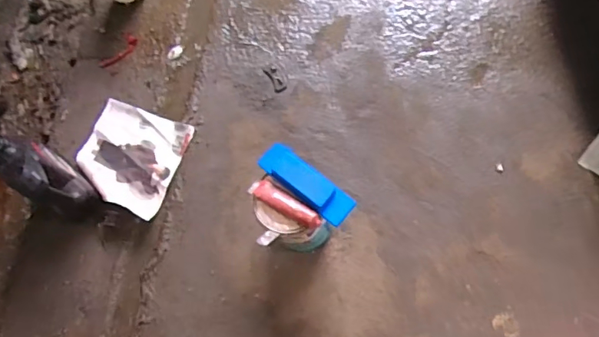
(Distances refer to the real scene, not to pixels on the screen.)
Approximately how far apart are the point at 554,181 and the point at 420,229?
1.187 feet

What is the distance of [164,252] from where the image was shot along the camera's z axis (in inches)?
50.41

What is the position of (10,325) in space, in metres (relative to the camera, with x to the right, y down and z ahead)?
(-0.714, 0.390, 1.274)

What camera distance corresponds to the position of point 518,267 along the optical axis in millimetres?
1203

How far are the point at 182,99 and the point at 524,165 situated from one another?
91.9cm

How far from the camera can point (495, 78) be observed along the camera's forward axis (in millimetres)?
1308

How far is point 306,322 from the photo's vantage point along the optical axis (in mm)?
1219

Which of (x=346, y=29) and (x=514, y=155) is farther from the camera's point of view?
(x=346, y=29)

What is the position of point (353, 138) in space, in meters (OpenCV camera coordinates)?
(0.145, -0.080, 1.314)

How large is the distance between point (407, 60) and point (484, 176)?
37.9cm

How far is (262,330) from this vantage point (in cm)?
122.9

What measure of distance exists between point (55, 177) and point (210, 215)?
367 mm

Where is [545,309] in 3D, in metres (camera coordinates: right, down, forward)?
(0.593, 0.340, 1.166)

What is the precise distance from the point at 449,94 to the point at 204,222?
2.402ft

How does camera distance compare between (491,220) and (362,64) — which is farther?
(362,64)

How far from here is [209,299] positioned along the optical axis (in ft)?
4.119

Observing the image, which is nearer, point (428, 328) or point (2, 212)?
point (428, 328)

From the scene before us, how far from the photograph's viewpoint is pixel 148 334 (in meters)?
1.234

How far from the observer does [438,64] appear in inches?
52.80

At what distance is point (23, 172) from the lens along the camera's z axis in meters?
1.068

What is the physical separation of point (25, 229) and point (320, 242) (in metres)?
0.768
